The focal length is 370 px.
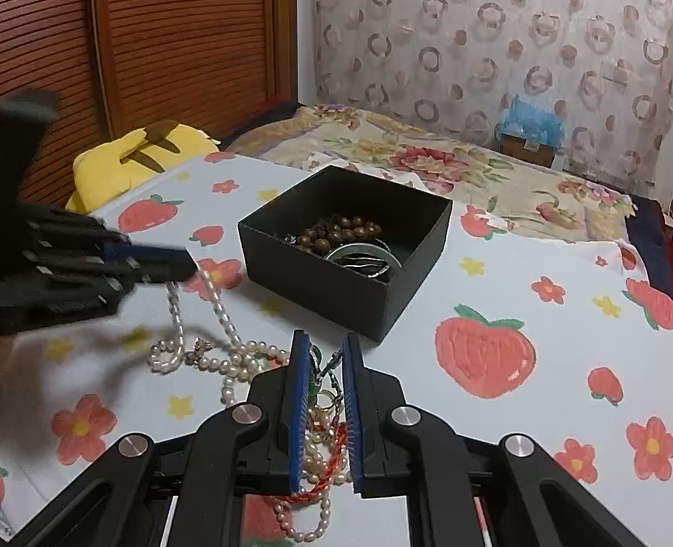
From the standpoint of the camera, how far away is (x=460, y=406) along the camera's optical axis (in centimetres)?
21.6

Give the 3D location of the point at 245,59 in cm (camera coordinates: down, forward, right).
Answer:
(-76.8, 113.6, -32.6)

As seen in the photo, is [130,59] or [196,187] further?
[130,59]

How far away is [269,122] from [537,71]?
4.812ft

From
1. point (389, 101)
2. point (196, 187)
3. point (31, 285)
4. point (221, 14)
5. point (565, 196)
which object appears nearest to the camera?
point (31, 285)

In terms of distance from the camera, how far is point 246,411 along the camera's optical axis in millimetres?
79

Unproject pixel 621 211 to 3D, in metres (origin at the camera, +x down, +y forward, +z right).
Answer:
(-0.197, 0.984, 0.999)

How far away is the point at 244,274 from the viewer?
1.029 feet

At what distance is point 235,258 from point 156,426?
0.173 metres

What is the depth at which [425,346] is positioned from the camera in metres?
0.255

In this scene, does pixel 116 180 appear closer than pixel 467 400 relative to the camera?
No

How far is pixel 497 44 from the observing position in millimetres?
1565

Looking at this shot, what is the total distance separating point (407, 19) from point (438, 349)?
210.3cm

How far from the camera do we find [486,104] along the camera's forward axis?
5.910 ft

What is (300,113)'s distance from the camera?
4.456 feet

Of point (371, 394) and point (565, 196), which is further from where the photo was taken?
point (565, 196)

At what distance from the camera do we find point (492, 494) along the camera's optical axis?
6.2 centimetres

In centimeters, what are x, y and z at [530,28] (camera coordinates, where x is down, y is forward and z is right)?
(-126.6, 141.5, 104.2)

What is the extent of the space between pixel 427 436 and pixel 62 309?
0.153m

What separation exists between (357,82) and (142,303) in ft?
7.223

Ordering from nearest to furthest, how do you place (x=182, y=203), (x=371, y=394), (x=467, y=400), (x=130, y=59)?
(x=371, y=394)
(x=467, y=400)
(x=182, y=203)
(x=130, y=59)

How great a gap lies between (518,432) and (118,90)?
1.066 metres

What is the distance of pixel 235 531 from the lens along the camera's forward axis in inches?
2.00
